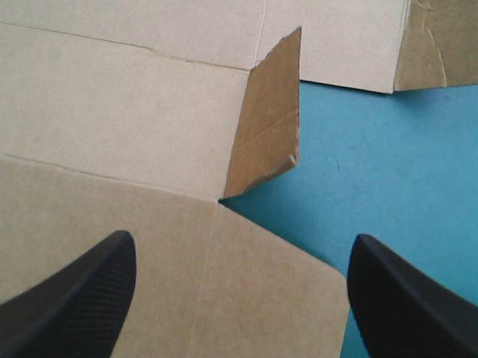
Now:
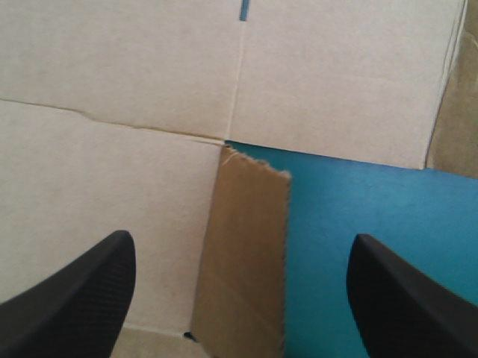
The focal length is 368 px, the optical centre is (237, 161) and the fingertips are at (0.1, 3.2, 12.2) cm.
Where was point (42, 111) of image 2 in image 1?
[123, 48]
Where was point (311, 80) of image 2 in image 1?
[311, 30]
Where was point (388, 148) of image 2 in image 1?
[367, 77]
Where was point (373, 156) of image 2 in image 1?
[356, 83]
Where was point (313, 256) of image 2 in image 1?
[315, 162]
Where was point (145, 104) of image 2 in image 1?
[196, 45]
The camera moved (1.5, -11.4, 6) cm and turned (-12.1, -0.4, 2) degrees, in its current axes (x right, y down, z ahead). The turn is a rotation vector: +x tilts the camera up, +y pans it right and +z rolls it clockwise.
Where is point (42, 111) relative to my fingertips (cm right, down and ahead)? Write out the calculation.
In image 1: (123, 48)
Lens distortion: small
Corrected for the turn = (123, 48) rotated by (12.1, 0.4, -2) degrees = (110, -39)
Shift in y = -39 - 111 = -150 px
Pixels from centre = -39 - 161 = -200 px
Depth = (focal length * move down - pixels from centre * move ahead) / shift = (368 * (-11.4) - (-200) * 6) / (-150) = (-4195.2 - (-1200)) / (-150) = -2995.2 / (-150) = 20.0 cm
Right of the camera = (x - centre x) * depth / focal length = (42 - 237) * 20.0 / 368 = -10.6 cm
Down from the camera = (y - centre y) * depth / focal length = (111 - 161) * 20.0 / 368 = -2.7 cm
Offset = (right, down, depth) - fingertips = (-10.6, -2.7, 20.0) - (0.1, 3.2, 12.2) = (-10.7, -5.9, 7.8) cm
Between the fingers? no
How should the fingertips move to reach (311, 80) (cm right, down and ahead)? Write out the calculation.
In image 1: (311, 30)
Lens distortion: small
Corrected for the turn = (311, 30) rotated by (12.1, 0.4, -2) degrees = (315, -69)
Shift in y = -69 - 80 = -149 px
Pixels from centre = -69 - 161 = -230 px
Depth = (focal length * move down - pixels from centre * move ahead) / shift = (368 * (-11.4) - (-230) * 6) / (-149) = (-4195.2 - (-1380)) / (-149) = -2815.2 / (-149) = 18.9 cm
Right of the camera = (x - centre x) * depth / focal length = (311 - 237) * 18.9 / 368 = 3.8 cm
Down from the camera = (y - centre y) * depth / focal length = (80 - 161) * 18.9 / 368 = -4.2 cm
Offset = (right, down, depth) - fingertips = (3.8, -4.2, 18.9) - (0.1, 3.2, 12.2) = (3.7, -7.4, 6.7) cm
Between the fingers? no
